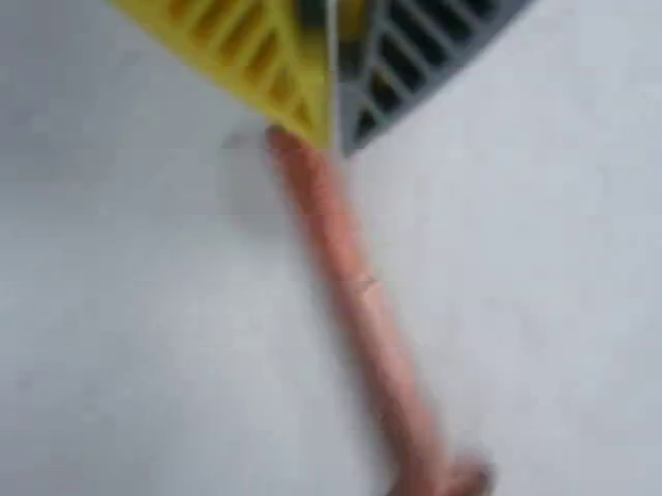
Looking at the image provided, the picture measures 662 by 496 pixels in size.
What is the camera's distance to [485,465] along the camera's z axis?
5.99 inches

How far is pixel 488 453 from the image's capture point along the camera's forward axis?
0.154 metres

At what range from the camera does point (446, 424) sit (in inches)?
6.16

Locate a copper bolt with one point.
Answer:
(357, 300)

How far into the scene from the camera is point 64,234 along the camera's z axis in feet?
0.577

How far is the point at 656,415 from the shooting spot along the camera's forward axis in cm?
15.6
